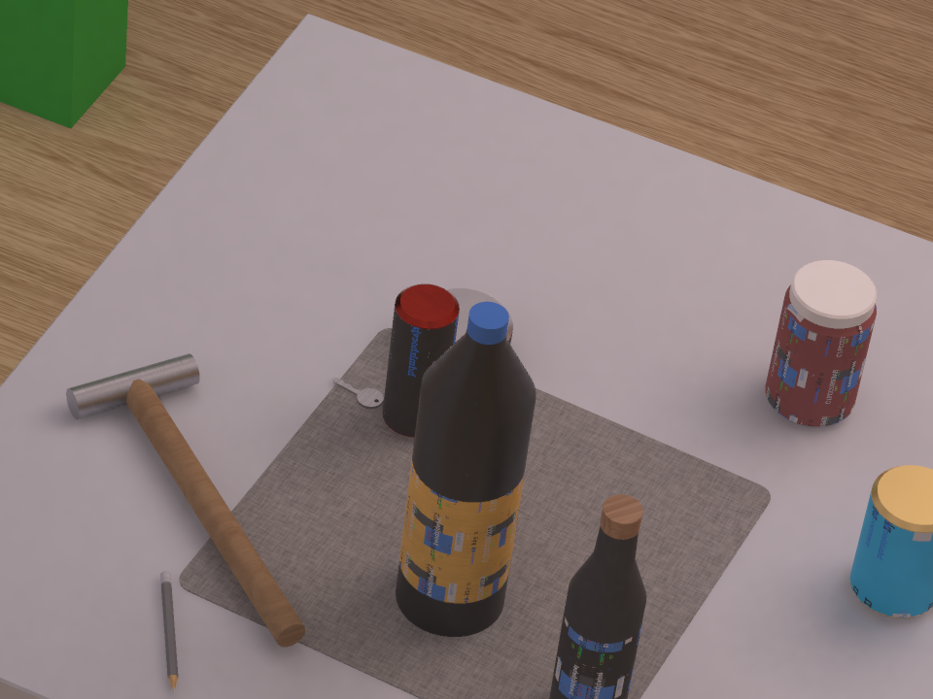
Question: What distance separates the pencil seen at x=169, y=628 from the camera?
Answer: roughly 2.87 m

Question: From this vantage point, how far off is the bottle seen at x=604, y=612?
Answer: roughly 2.73 m

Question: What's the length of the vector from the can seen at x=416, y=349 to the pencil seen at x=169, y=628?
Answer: roughly 0.31 m

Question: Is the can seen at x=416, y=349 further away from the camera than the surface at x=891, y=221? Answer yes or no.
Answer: no

